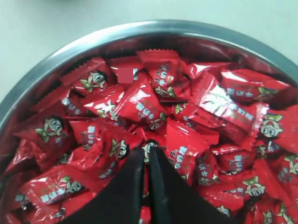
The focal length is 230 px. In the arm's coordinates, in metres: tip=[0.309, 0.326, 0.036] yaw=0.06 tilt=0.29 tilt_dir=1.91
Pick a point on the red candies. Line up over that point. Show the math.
Red candies: at (139, 105)
Going straight down, the gripper lands at: (149, 150)
Error right in the image ≈ -0.007 m
Error up in the image ≈ 0.027 m
Image right, in the arm's axes = (cos(yaw), sin(yaw)) = (cos(0.06), sin(0.06)) = (0.998, 0.060)
Image up, in the arm's axes = (-sin(yaw), cos(yaw)) = (-0.060, 0.998)
Move = error right · image right + error up · image up = -0.007 · (0.998, 0.060) + 0.027 · (-0.060, 0.998) = (-0.009, 0.027) m
Goal = tip + move = (0.309, 0.326) + (-0.009, 0.027) = (0.300, 0.353) m
Length of the move = √((-0.009)² + 0.027²) = 0.028 m
Lined up to begin with (within 0.02 m)? 0.028 ≥ 0.02, so no
